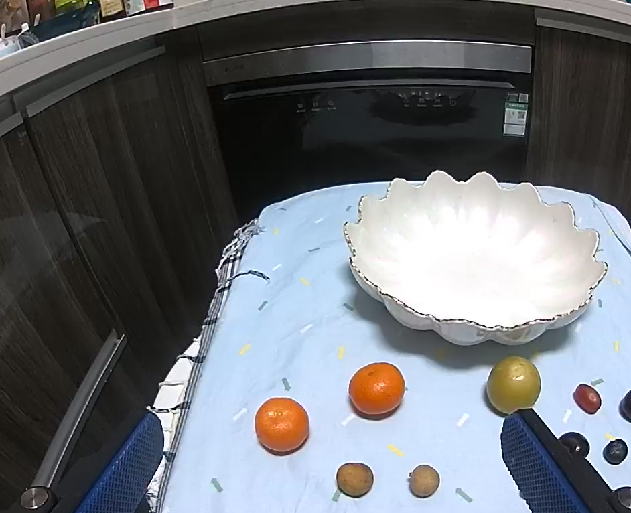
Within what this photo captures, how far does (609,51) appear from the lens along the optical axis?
52.3 cm

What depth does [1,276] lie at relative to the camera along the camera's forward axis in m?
0.326

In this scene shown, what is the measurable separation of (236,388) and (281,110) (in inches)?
20.44

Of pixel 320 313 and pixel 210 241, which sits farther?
pixel 210 241

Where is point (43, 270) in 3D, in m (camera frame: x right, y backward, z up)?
(-0.305, -0.390, -0.009)

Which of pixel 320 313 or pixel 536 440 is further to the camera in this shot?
pixel 320 313

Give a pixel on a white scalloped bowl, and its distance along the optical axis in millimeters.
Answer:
(471, 256), 470 millimeters

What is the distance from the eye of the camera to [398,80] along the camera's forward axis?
0.646 m

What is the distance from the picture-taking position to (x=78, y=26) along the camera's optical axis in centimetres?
51.1

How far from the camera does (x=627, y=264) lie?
42.2 centimetres

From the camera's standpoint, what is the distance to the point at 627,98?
562mm

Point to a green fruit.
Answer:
[512,385]

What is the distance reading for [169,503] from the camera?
270 millimetres

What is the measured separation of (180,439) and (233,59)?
60.8cm

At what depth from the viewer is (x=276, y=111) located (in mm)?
713

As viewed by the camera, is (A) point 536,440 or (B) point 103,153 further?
(B) point 103,153

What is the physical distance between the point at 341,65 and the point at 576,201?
0.436 meters

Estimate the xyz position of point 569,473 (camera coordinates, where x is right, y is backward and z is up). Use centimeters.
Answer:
(5.4, -6.7, -4.5)

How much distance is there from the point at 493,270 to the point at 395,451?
0.250 metres
